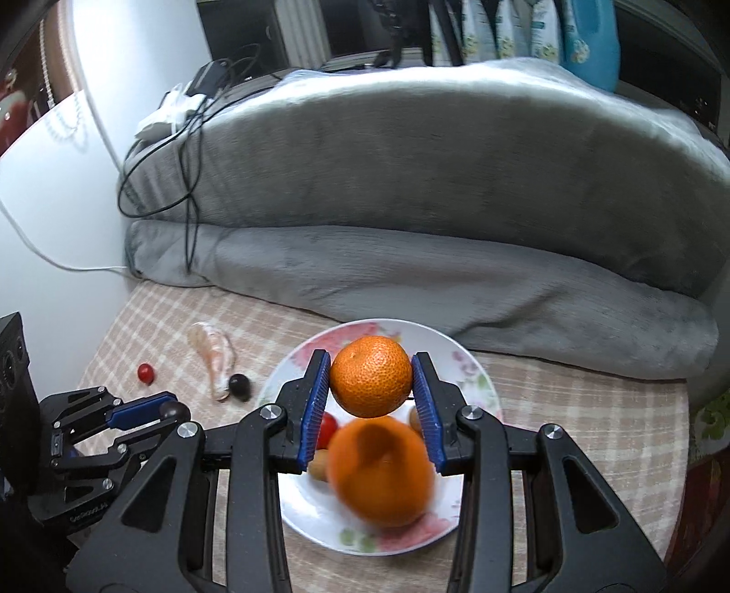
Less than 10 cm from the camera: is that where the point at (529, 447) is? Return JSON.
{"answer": true}

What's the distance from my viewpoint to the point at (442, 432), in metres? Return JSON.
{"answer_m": 0.074}

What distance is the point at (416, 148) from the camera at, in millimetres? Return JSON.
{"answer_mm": 177}

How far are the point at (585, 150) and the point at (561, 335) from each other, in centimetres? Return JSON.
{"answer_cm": 14.1}

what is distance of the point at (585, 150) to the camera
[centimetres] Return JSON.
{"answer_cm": 12.3}

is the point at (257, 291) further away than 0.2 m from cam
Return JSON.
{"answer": true}

